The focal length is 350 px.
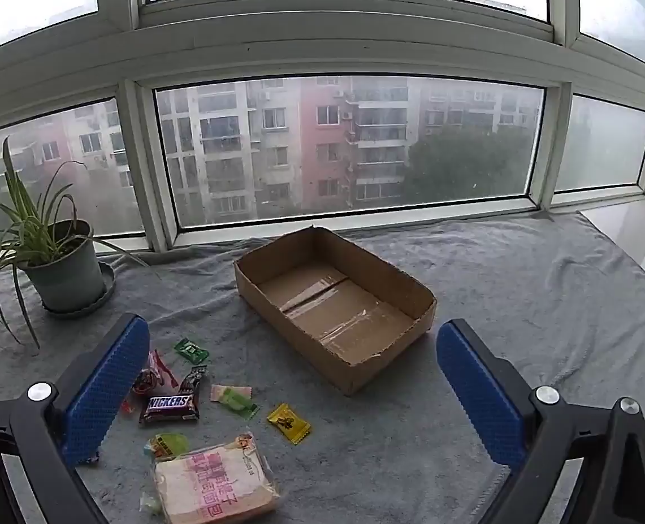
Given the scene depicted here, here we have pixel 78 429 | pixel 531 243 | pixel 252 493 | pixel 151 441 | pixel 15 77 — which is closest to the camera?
pixel 78 429

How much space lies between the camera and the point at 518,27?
51.3cm

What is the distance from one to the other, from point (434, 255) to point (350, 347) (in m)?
0.269

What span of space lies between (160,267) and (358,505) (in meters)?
0.506

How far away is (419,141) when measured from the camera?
2.106 feet

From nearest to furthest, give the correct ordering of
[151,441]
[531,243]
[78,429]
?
[78,429] < [151,441] < [531,243]

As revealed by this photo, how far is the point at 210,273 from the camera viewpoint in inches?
22.73

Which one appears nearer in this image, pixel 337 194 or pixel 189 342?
pixel 189 342

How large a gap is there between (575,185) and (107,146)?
1.171 meters

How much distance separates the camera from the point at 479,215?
72.3cm

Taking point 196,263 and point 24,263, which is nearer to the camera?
point 24,263

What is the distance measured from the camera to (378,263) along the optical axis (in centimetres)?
51.1

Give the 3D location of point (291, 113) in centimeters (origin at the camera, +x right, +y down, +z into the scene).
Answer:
(-5.1, -25.7, 56.4)

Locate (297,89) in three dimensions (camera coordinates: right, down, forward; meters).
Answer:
(-0.040, -0.293, 0.540)

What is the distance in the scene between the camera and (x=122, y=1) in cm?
34.2

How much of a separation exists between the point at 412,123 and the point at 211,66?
1.261 feet

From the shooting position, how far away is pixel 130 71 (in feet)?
1.339

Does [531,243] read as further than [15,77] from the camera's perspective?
Yes

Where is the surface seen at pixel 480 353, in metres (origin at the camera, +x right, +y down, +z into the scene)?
(0.047, 0.028, 0.093)

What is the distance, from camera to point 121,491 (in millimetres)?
262

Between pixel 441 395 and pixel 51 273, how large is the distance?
0.558 m

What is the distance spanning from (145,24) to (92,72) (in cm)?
11.6

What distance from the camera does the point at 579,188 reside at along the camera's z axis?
81.8cm
